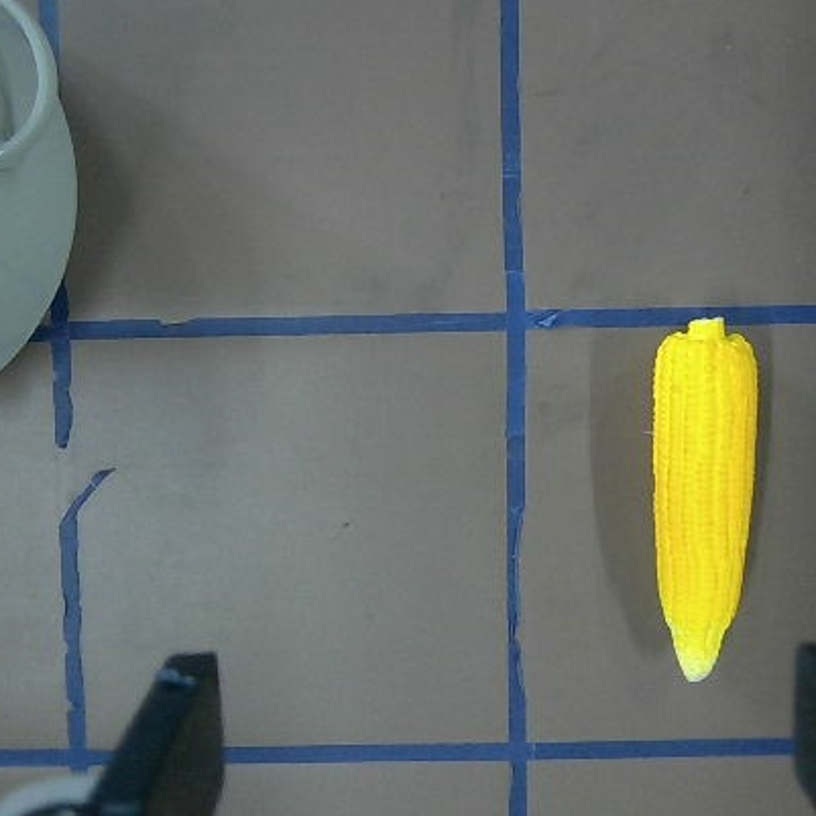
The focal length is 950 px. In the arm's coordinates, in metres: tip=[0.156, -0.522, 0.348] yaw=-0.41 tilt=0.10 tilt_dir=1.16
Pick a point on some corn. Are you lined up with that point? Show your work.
Corn: pixel (705, 369)
Where the gripper would land: (461, 435)
Gap right in the picture ≈ 0.119 m
Gap up in the picture ≈ 0.035 m
Picture right, in the arm's axes = (cos(yaw), sin(yaw)) = (cos(-0.41), sin(-0.41)) = (0.917, -0.399)
Picture up, in the arm's axes = (-sin(yaw), cos(yaw)) = (0.399, 0.917)
Move = gap right × picture right + gap up × picture up = 0.119 × (0.917, -0.399) + 0.035 × (0.399, 0.917) = (0.123, -0.015) m
New position = tip + move = (0.156, -0.522) + (0.123, -0.015) = (0.279, -0.537) m
Distance to move = √(0.123² + (-0.015)²) = 0.124 m
Lined up (within 0.02 m)? 0.124 ≥ 0.02, so no
